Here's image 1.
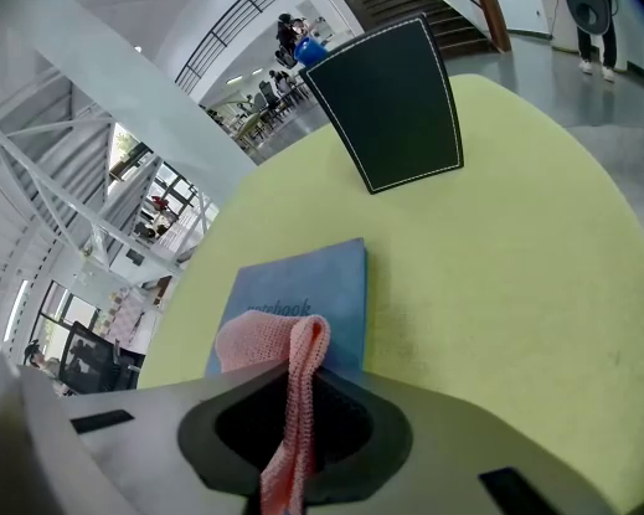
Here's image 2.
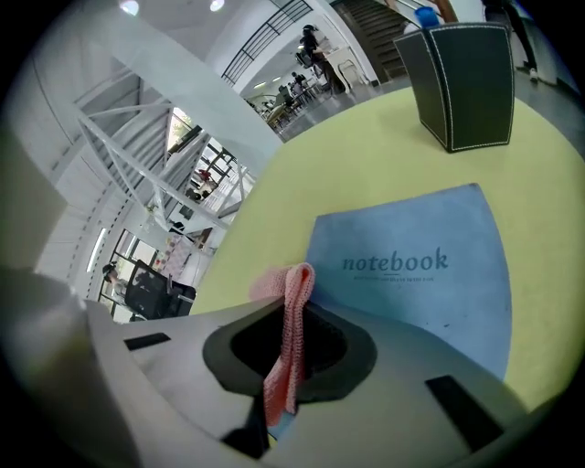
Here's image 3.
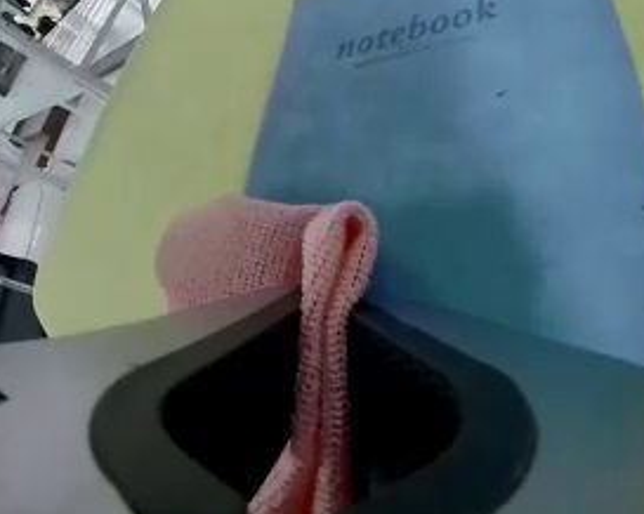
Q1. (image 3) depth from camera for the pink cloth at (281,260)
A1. Around 11.7 centimeters.

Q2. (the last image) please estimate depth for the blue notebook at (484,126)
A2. 9.8 centimeters.

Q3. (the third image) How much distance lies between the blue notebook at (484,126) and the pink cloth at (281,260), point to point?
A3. About 7.6 centimeters apart.

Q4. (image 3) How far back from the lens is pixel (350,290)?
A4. 10.7 centimeters.

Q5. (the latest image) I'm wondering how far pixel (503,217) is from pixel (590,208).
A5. My estimate is 2.3 centimeters.

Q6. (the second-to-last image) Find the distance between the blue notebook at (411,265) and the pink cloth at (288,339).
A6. The distance is about 9.5 centimeters.

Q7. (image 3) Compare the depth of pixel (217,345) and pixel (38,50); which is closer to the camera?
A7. Pixel (217,345), it seems.

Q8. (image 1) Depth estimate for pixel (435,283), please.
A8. Pixel (435,283) sits about 10.1 centimeters away.

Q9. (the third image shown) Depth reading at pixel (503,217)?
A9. Looks like 9.4 centimeters.

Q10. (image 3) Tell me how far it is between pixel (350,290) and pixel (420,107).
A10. Estimated: 6.5 centimeters.

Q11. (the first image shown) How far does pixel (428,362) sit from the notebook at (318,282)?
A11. Around 8.3 centimeters.

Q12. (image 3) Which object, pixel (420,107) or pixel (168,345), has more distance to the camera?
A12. The more distant is pixel (420,107).

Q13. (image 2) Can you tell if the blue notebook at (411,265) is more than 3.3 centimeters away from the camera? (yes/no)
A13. Yes

